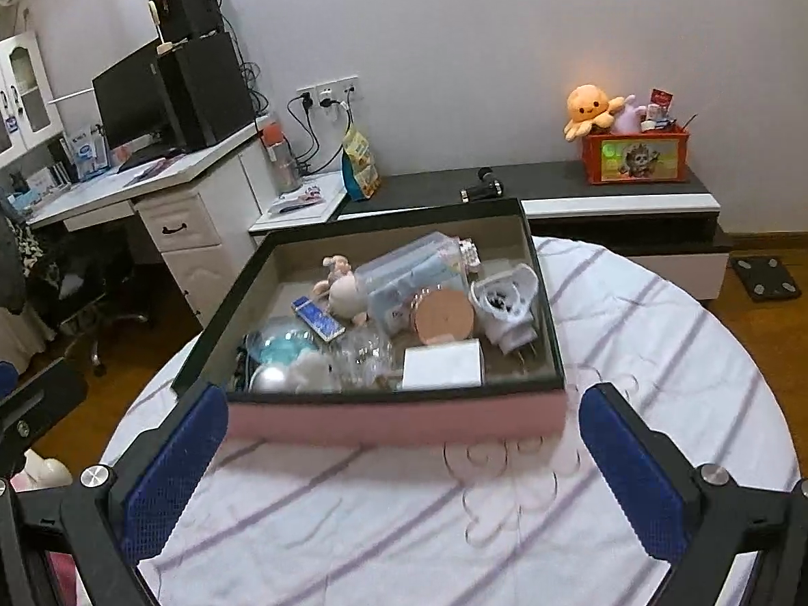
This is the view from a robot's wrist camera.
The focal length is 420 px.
To get the low dark cabinet at (614, 195) to the horizontal middle of the wrist-camera image, which way does it need to be moved sideways? Answer: left
Which vertical direction in the frame gets the white card over to the low dark cabinet at (614, 195)? Answer: up
Pretend the robot grabs the low dark cabinet at (614, 195) and brings it to the white card. Does the gripper carry it left or right in the frame? Answer: left
Imagine the robot picked up the rose-gold cylinder and placed it at the low dark cabinet at (614, 195). Would it have moved the object closer to the camera or farther from the camera? Answer: farther
Relative position in the image: is the low dark cabinet at (614, 195) right or left of the rose-gold cylinder? Answer: right
Can you tell whether the low dark cabinet at (614, 195) is farther from the camera or closer to it than the white card? Answer: farther
